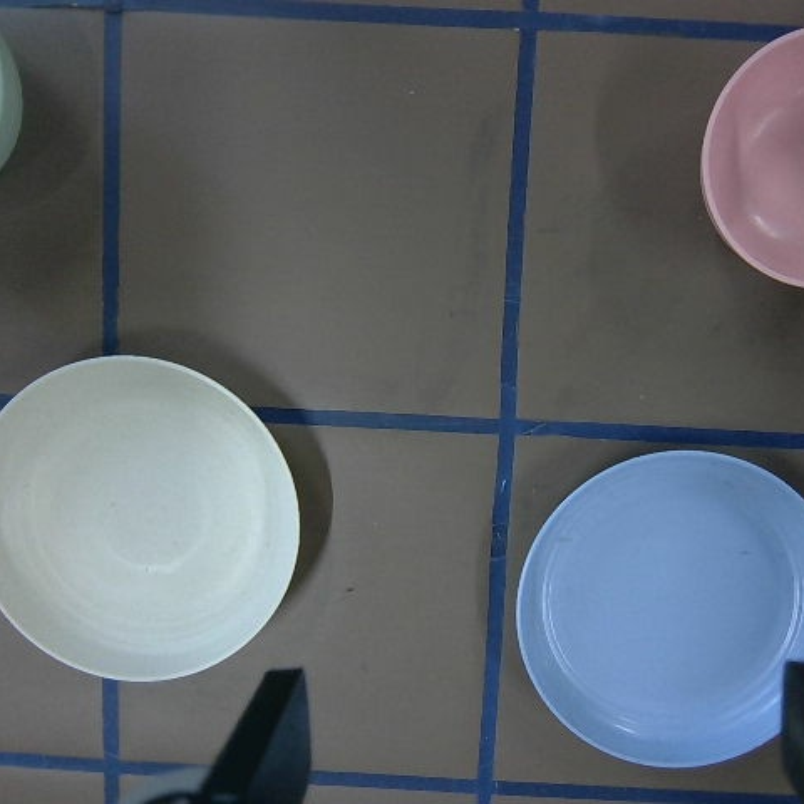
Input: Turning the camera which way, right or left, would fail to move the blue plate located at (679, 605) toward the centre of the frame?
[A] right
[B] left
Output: [B]
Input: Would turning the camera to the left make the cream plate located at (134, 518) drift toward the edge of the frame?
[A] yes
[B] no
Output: [B]
